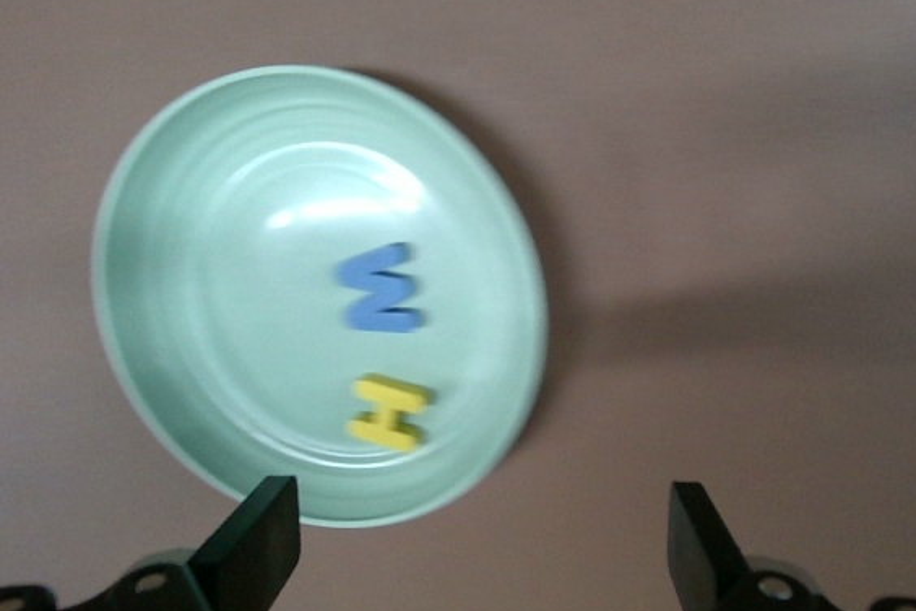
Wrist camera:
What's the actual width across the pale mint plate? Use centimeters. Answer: 19.9
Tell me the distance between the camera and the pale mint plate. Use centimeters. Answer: 27.8
